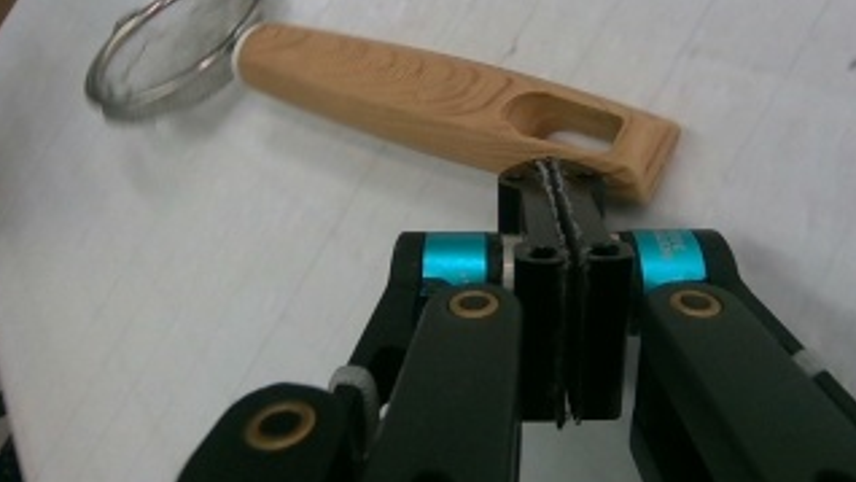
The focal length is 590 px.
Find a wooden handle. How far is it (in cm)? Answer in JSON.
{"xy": [472, 114], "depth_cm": 11.1}
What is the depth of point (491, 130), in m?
0.104
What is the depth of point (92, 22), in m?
0.298
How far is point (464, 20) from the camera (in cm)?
14.7
